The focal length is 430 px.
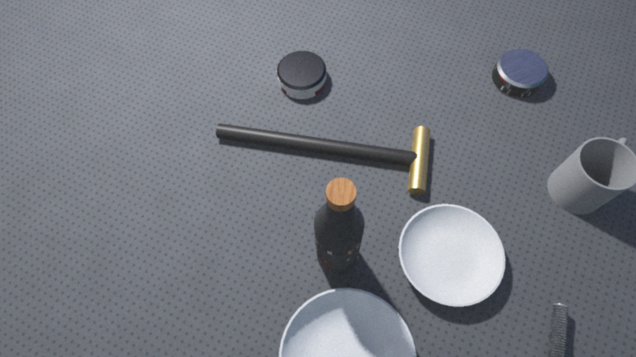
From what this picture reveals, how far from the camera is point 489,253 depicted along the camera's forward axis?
2.020ft

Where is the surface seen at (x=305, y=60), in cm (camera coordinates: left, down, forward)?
(2.2, -20.3, 74.6)

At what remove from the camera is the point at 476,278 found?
1.989 ft

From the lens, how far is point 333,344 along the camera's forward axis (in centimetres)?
57.7

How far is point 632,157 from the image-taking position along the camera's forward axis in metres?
0.592

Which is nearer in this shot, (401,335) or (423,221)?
(401,335)

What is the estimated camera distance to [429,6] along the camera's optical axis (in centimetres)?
84.1

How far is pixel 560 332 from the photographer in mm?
559

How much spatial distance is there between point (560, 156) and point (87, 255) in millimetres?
749

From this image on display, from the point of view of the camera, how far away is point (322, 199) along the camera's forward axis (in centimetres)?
67.2

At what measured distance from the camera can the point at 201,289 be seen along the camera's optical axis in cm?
61.6

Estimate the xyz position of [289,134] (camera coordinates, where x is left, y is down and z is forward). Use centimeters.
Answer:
(4.6, -7.0, 69.5)

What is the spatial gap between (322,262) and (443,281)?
0.175 m

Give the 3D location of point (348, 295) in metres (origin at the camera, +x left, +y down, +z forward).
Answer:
(-0.041, 0.157, 0.580)

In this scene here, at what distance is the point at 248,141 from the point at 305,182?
4.57 inches

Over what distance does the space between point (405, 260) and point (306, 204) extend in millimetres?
171

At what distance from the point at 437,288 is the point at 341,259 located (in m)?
0.158

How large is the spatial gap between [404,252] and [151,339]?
0.370m

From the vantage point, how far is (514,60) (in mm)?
736
